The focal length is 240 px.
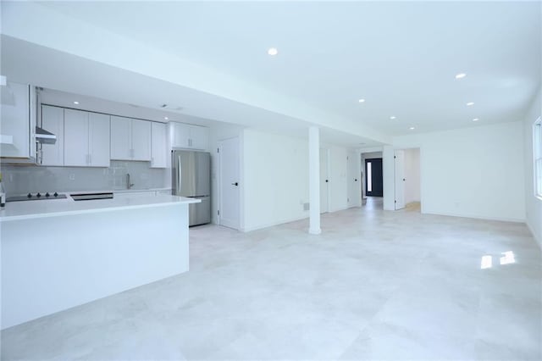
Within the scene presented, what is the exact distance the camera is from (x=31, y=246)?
82.0 inches

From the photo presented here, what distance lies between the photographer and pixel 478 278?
267 cm

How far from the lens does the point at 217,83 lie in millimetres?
2873

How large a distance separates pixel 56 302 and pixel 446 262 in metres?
4.30

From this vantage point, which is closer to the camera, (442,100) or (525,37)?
(525,37)

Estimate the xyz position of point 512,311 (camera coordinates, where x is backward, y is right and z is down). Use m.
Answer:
(-2.03, 2.01, 1.09)

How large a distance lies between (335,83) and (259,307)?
9.30 ft

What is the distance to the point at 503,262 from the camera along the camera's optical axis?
312 cm

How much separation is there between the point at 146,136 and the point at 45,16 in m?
3.91

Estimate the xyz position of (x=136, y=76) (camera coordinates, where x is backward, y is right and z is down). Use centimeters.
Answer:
(-233, -128, -99)

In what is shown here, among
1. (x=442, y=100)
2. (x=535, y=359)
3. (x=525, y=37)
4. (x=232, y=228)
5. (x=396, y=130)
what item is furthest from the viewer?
(x=396, y=130)

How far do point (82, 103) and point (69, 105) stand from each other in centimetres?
33

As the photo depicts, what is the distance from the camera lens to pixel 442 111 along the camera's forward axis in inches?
187

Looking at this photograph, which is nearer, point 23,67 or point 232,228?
point 23,67

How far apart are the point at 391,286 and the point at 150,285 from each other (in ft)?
8.42

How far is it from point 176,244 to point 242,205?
7.24 feet

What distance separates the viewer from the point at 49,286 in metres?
2.13

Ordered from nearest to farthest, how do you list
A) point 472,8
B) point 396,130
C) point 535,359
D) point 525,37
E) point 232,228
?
1. point 535,359
2. point 472,8
3. point 525,37
4. point 232,228
5. point 396,130

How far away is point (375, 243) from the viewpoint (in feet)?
13.3

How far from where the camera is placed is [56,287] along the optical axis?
216 cm

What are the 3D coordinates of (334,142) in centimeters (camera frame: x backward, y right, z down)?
(-734, 190, -113)

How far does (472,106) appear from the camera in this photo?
442 centimetres

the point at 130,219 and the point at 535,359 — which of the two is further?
the point at 130,219
